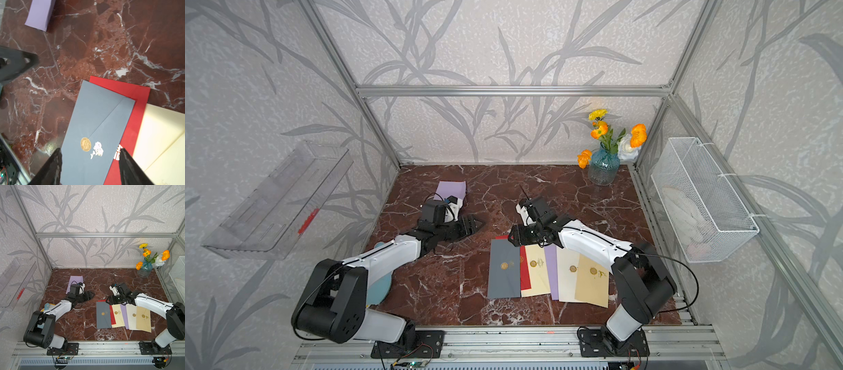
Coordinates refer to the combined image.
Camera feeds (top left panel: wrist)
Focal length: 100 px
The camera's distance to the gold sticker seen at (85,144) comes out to 21.0 cm.
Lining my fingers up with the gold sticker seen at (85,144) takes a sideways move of 0.9 cm to the left.
